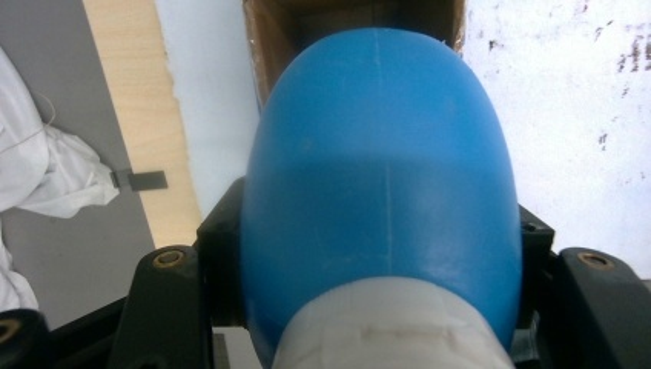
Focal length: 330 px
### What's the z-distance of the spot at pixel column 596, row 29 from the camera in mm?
288

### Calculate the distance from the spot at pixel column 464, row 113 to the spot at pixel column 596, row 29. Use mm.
320

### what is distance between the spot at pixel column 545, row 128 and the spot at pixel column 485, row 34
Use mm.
108

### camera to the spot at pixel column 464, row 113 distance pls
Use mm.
74

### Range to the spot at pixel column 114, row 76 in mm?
345

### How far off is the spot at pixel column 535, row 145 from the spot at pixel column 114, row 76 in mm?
433

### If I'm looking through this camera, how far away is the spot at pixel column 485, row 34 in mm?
295

